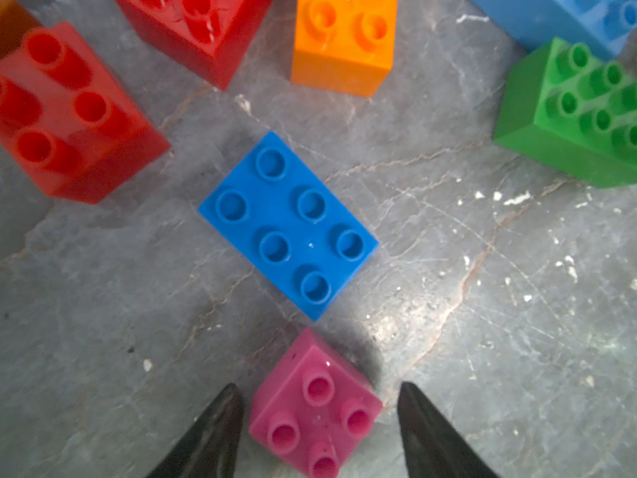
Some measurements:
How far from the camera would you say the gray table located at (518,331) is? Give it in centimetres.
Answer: ~11.8 centimetres
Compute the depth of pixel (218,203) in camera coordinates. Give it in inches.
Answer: ~2.9 inches
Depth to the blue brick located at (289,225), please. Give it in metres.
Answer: ~0.082 metres
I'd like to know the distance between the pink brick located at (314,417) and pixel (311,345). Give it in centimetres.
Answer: ~2.1 centimetres
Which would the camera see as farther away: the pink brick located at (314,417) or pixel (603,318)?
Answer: Pixel (603,318)
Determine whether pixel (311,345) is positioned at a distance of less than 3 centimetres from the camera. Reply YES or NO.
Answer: NO
